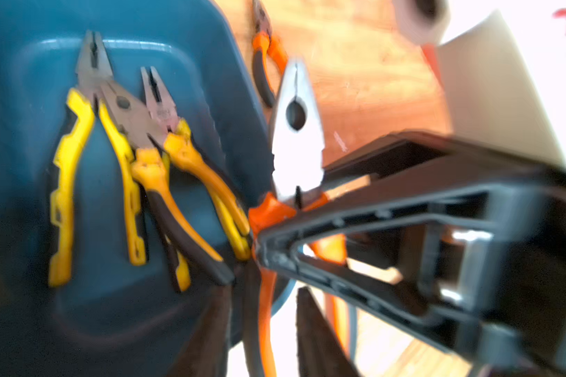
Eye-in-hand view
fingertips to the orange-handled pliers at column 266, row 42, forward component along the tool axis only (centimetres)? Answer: roughly 24.5 centimetres
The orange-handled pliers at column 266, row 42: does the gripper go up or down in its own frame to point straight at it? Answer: up
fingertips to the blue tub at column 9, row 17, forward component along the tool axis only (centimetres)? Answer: roughly 11.4 centimetres
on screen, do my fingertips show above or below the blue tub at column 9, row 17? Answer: below
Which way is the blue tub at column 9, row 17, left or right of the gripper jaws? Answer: left
